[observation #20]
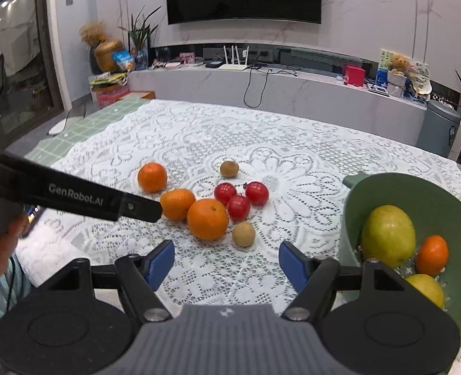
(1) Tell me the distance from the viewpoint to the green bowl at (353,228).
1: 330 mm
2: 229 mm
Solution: 2
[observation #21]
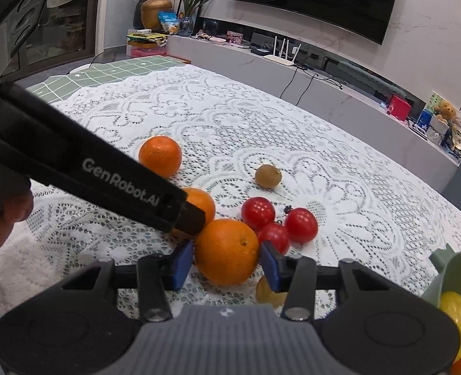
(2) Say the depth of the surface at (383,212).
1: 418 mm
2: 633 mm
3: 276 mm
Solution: 3
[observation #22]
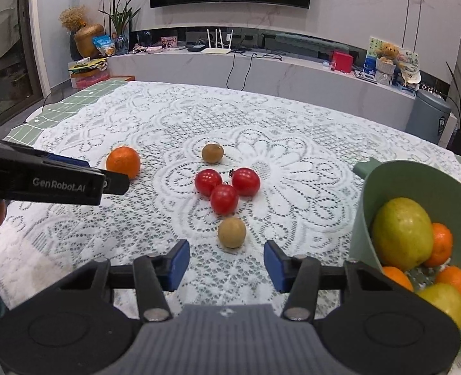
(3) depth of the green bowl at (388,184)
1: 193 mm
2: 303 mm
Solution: 1
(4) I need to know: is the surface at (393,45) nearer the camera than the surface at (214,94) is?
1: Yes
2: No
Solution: 2
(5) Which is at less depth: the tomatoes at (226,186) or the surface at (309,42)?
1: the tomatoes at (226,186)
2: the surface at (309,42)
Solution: 1
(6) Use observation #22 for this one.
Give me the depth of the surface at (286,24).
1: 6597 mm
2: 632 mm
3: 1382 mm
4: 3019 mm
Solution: 3
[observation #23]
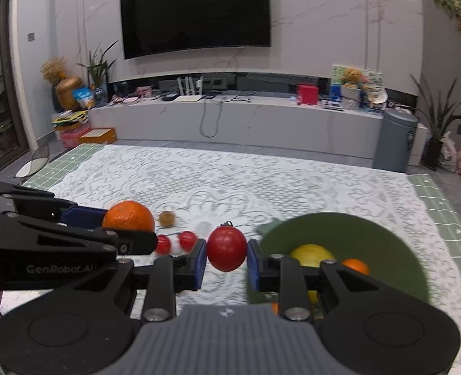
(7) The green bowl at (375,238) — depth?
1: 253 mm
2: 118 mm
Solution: 1
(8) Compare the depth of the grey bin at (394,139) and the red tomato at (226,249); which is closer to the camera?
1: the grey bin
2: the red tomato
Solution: 2
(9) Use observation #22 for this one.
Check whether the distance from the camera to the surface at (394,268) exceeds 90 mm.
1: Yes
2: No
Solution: 1
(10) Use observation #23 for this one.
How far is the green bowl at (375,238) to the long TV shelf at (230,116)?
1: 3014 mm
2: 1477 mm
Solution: 2
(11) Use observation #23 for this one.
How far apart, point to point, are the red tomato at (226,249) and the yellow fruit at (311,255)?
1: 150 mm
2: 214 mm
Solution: 1
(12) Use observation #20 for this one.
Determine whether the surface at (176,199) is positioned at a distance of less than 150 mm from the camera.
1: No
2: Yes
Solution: 1
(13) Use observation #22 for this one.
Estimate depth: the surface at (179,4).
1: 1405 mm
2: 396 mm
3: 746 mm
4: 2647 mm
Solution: 1
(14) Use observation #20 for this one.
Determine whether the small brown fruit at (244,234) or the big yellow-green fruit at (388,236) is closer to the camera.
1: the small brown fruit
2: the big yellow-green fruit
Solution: 2
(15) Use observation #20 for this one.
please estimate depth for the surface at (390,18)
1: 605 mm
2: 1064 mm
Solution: 2
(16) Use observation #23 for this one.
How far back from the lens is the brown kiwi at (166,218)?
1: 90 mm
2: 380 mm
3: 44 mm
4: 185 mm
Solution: 2
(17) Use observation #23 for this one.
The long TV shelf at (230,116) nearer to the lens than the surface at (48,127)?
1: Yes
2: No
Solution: 1
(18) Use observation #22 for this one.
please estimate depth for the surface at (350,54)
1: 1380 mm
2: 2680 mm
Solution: 1
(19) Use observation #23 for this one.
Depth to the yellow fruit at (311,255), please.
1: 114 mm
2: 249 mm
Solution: 2
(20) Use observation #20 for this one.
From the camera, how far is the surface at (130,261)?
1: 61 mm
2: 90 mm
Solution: 2
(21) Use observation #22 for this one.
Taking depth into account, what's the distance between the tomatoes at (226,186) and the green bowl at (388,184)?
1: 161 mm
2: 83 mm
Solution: 1
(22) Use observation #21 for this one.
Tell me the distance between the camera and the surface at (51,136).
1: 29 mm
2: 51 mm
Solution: 2
